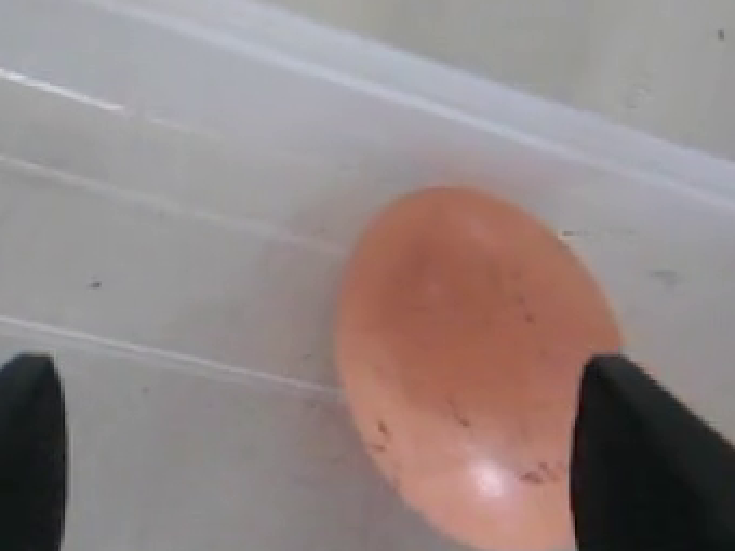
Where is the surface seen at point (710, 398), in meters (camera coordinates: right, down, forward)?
(0.070, 0.025, 0.226)

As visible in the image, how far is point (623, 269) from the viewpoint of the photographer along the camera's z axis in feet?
0.715

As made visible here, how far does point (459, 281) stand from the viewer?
0.161m

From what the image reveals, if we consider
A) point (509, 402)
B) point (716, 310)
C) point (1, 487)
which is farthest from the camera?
point (716, 310)

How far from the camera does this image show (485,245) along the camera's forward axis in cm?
16.4

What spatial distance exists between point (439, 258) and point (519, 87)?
2.36 inches

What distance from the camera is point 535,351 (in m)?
0.159

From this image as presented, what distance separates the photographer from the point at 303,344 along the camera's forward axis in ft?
0.630

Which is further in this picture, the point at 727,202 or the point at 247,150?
the point at 727,202

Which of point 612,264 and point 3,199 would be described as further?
point 612,264

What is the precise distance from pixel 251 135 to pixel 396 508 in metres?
0.072

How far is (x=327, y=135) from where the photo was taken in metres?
0.193

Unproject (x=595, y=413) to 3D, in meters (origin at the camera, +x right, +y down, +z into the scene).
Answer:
(0.024, 0.014, 0.116)

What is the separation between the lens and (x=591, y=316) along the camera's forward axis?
0.553ft

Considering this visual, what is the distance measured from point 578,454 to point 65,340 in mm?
90

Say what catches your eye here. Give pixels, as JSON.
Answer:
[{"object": "clear box", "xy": [301, 70]}]

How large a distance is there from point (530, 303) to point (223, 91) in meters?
0.066

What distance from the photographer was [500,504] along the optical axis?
159 millimetres
